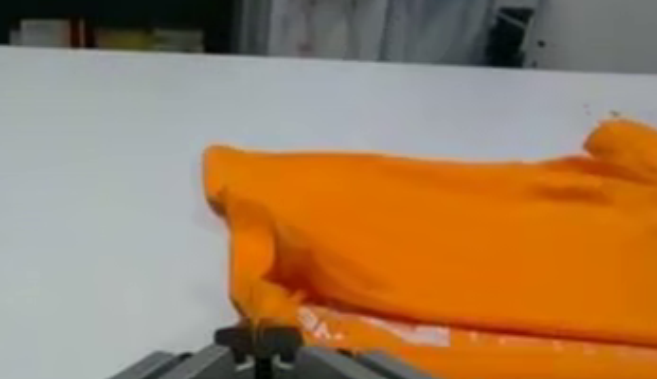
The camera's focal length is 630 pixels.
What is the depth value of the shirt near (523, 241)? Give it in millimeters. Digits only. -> 406
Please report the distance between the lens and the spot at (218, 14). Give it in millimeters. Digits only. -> 1845
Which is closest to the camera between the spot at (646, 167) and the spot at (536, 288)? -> spot at (536, 288)
